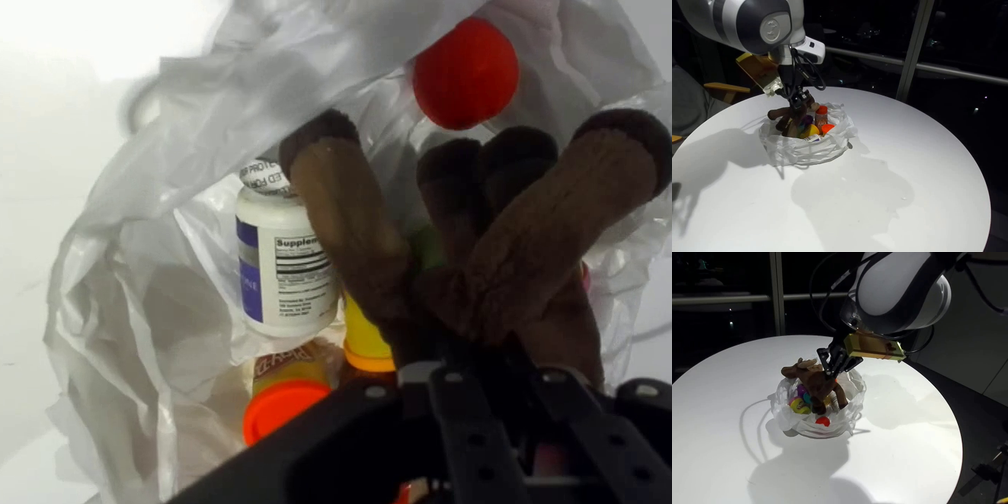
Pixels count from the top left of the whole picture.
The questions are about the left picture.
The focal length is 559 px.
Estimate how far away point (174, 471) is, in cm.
22.8
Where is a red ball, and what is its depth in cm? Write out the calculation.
Location: (467, 73)
Opposite edges: (422, 112), (511, 44)
Size in the image = √((511 - 422)² + (112 - 44)²) = 112 px
Real size ≈ 4.4 cm
Distance = focal length × real size / size in the image = 559 × 4.4 / 112 = 22.0 cm
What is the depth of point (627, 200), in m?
0.147
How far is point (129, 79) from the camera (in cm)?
23.8
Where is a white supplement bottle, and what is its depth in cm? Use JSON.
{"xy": [292, 275], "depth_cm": 24.5}
